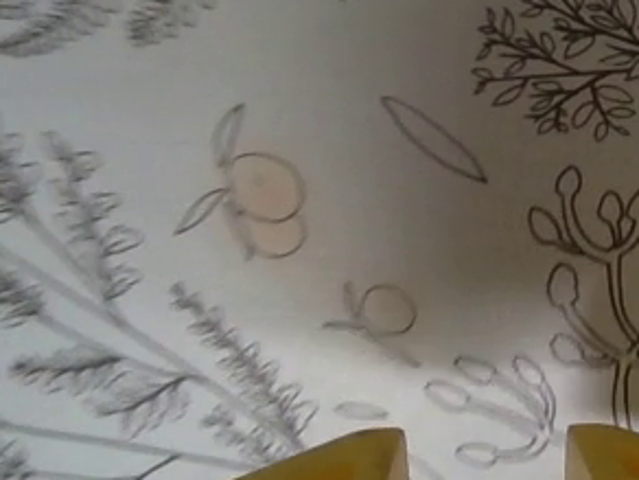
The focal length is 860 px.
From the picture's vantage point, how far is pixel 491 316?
0.099 metres

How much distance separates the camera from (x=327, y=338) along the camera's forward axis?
109mm

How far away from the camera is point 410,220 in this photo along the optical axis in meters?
0.097

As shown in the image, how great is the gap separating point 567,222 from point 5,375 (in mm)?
84

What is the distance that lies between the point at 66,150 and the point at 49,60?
1.1cm

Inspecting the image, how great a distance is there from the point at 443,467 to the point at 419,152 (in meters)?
0.043

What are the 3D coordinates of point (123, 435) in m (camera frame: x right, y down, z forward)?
(-0.026, 0.027, 0.129)

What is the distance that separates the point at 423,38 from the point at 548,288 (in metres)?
0.031

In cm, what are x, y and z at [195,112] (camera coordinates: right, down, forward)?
(-1.4, -1.5, 10.1)

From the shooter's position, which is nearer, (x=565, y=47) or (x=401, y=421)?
(x=565, y=47)

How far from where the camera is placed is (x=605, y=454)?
8.1 cm

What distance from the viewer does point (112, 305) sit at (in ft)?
0.390

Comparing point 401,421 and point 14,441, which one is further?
point 14,441

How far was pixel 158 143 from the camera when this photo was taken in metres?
0.105

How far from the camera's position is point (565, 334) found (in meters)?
0.097

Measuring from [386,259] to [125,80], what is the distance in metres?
0.036

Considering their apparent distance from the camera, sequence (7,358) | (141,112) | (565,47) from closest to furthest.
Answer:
(565,47)
(141,112)
(7,358)

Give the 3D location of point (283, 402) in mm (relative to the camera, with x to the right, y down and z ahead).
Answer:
(-4, 21, 116)

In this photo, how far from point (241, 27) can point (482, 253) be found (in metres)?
0.036

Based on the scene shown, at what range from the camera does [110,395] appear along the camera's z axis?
0.127m

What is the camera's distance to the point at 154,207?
4.30 inches

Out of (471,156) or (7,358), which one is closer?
(471,156)

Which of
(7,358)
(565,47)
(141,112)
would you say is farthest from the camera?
(7,358)
